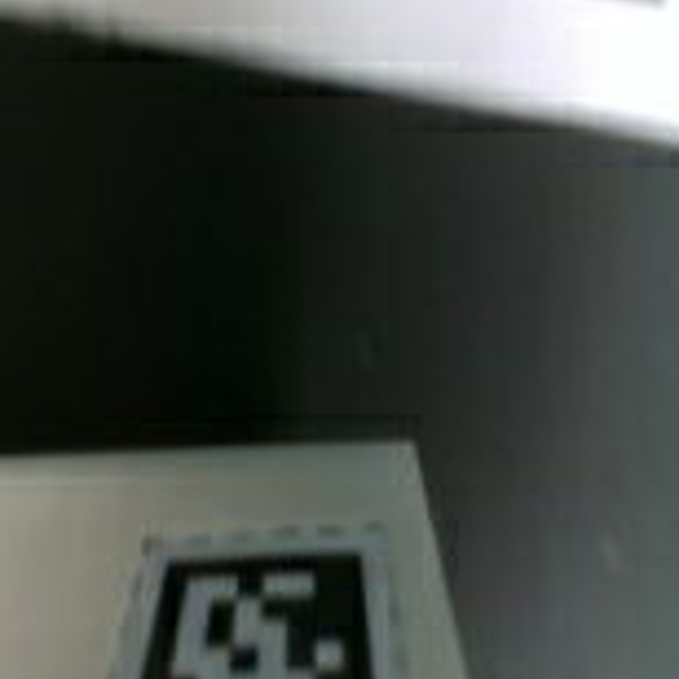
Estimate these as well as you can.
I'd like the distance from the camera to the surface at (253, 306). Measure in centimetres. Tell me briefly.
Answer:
About 10.5 centimeters from the camera.
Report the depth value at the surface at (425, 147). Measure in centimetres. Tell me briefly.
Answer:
Maybe 10.2 centimeters.
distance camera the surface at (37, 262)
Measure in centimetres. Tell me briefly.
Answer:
About 10.2 centimeters.
